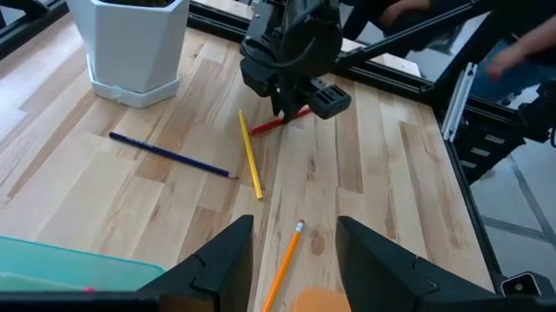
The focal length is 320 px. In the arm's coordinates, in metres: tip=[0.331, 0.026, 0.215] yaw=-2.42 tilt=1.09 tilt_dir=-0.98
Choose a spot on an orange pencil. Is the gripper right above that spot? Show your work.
Orange pencil: at (268, 304)
Where the gripper would land: below the image
Gap right in the image ≈ 0.044 m
Gap up in the image ≈ 0.056 m
Image right, in the arm's axes = (cos(yaw), sin(yaw)) = (cos(-2.42), sin(-2.42)) = (-0.751, -0.661)
Image up, in the arm's axes = (-sin(yaw), cos(yaw)) = (0.661, -0.751)
Move = gap right * image right + gap up * image up = 0.044 * (-0.751, -0.661) + 0.056 * (0.661, -0.751) = (0.004, -0.071) m
Target = tip + move = (0.331, 0.026) + (0.004, -0.071) = (0.335, -0.045) m
Distance to move = sqrt(0.004^2 + (-0.071)^2) = 0.071 m
Lined up (within 0.02 m)? 0.071 >= 0.02, so no
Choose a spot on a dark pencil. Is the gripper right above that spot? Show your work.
Dark pencil: at (115, 136)
Where the gripper would land: below the image
Gap right in the image ≈ -0.163 m
Gap up in the image ≈ 0.248 m
Image right, in the arm's axes = (cos(yaw), sin(yaw)) = (cos(-2.42), sin(-2.42)) = (-0.751, -0.661)
Image up, in the arm's axes = (-sin(yaw), cos(yaw)) = (0.661, -0.751)
Move = gap right * image right + gap up * image up = -0.163 * (-0.751, -0.661) + 0.248 * (0.661, -0.751) = (0.286, -0.079) m
Target = tip + move = (0.331, 0.026) + (0.286, -0.079) = (0.617, -0.053) m
Distance to move = sqrt(0.286^2 + (-0.079)^2) = 0.297 m
Lined up (within 0.02 m)? 0.297 >= 0.02, so no
